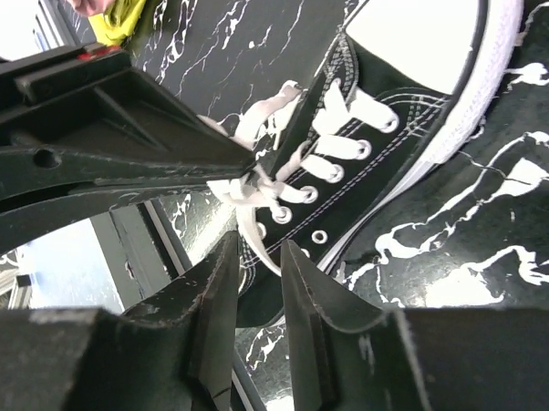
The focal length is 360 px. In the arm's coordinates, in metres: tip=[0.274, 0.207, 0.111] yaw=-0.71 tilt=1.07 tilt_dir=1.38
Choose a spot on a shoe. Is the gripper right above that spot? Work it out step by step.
Shoe: pixel (399, 93)
Where the gripper would land: (345, 232)
Gap right in the picture ≈ 0.040 m
Gap up in the picture ≈ 0.066 m
Picture right, in the arm's axes = (cos(yaw), sin(yaw)) = (cos(-0.71), sin(-0.71)) = (0.758, -0.652)
Picture up, in the arm's axes = (-sin(yaw), cos(yaw)) = (0.652, 0.758)
Move = gap right · picture right + gap up · picture up = 0.040 · (0.758, -0.652) + 0.066 · (0.652, 0.758) = (0.073, 0.024) m
New position = tip + move = (0.274, 0.207) + (0.073, 0.024) = (0.347, 0.231) m
Distance to move = √(0.073² + 0.024²) = 0.077 m
Lined up (within 0.02 m)? 0.077 ≥ 0.02, so no
